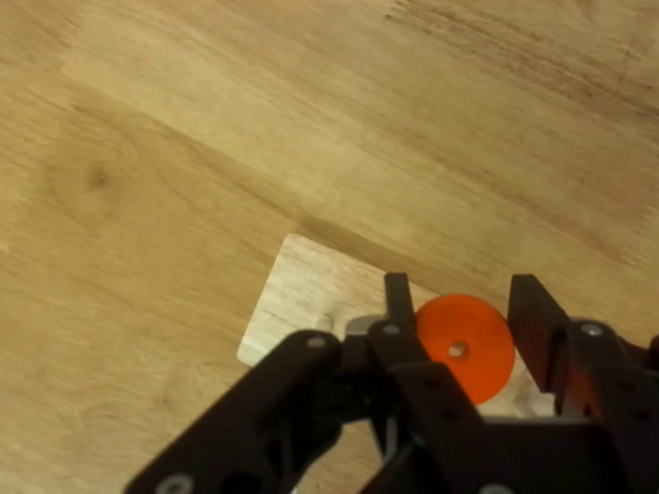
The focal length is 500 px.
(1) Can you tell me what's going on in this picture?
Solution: A black gripper is positioned around an orange disc over a small pale board resting on a wooden surface.
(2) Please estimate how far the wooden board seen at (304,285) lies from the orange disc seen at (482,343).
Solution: 7.0 cm.
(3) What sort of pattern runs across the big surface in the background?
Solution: It has a natural wood grain with streaks and a darker knot.
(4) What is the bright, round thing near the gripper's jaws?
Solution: It is a flat orange disc with a small hole or peg at its centre.
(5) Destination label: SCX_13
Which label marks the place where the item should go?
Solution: SCX_13
